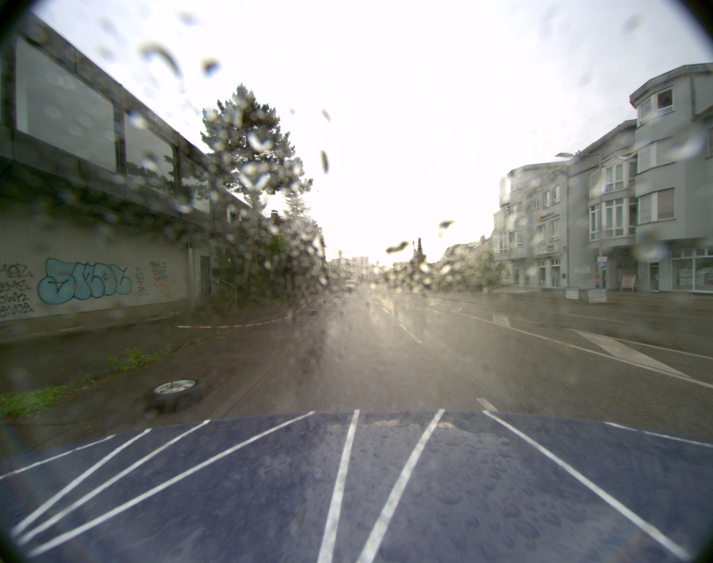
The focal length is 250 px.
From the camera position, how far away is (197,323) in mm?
9681

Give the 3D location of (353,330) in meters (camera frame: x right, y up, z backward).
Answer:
(-0.17, -1.66, -8.94)

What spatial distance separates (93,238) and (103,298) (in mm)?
1964

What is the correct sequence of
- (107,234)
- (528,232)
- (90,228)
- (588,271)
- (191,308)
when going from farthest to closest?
(528,232) > (588,271) > (191,308) > (107,234) > (90,228)

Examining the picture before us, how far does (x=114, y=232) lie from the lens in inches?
340

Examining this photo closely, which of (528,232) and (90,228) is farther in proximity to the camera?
(528,232)

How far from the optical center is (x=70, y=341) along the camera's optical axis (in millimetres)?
6661

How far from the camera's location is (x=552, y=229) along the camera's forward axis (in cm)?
2138

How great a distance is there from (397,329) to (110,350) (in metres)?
7.74

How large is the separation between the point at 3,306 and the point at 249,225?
11.4m

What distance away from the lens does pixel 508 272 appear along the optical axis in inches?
1540

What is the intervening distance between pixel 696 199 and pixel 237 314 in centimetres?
2441

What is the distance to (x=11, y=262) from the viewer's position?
6.06 m

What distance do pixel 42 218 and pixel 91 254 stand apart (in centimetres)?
148

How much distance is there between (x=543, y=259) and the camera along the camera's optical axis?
22.8 m

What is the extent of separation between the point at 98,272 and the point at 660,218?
1026 inches

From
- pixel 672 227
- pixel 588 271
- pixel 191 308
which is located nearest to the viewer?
pixel 191 308

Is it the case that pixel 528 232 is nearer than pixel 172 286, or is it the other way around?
pixel 172 286

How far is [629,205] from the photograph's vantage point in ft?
51.7

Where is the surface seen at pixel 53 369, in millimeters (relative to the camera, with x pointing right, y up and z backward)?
(-5541, -1555, -4562)

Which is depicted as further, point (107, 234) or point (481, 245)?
point (481, 245)

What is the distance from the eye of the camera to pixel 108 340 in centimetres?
678

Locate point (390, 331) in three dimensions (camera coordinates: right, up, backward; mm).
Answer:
(1123, -1617, -8598)
